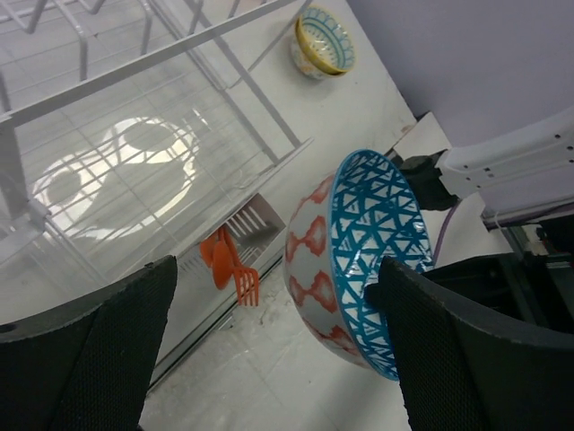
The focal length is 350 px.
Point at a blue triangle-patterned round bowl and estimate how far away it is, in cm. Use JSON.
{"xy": [361, 217], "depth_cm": 22.6}
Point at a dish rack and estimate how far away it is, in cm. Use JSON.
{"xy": [132, 152], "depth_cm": 41.0}
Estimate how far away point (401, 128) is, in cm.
74.0
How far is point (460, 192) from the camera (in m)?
0.505
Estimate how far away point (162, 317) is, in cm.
12.9
